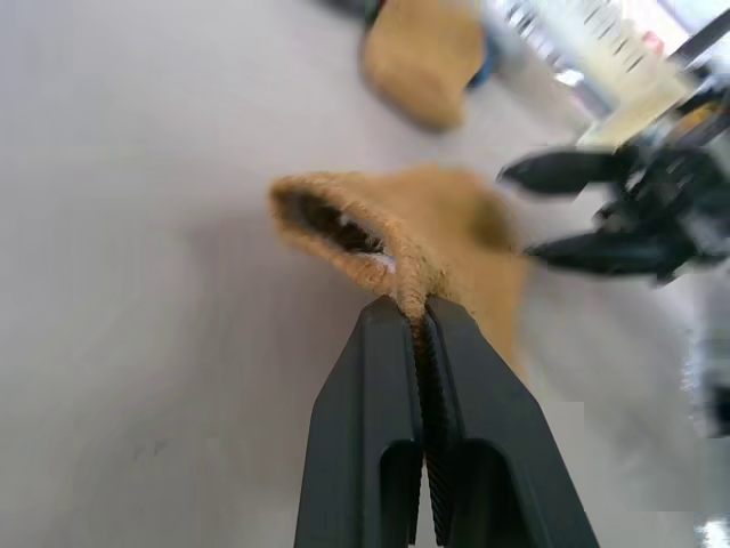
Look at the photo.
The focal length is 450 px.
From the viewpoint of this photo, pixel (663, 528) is 195 mm away.
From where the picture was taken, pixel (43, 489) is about 89 mm away.
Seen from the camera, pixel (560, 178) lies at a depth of 233 mm.
